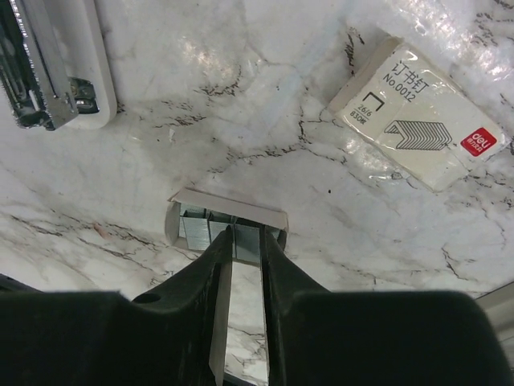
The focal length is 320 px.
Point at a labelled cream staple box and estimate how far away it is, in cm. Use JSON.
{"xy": [400, 100], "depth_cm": 10.4}
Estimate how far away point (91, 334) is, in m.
0.032
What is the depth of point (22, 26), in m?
0.094
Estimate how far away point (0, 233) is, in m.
0.196
